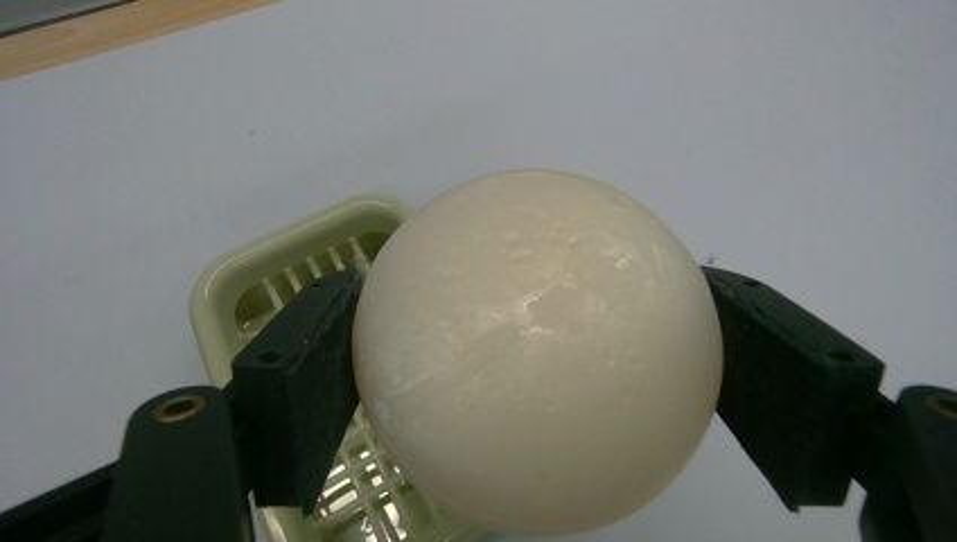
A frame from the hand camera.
estimated width of the ball located at (538,348)	0.061 m
camera-to-ball located at (538,348) distance	0.071 m
the slotted green dish located at (281,281) camera range	0.181 m
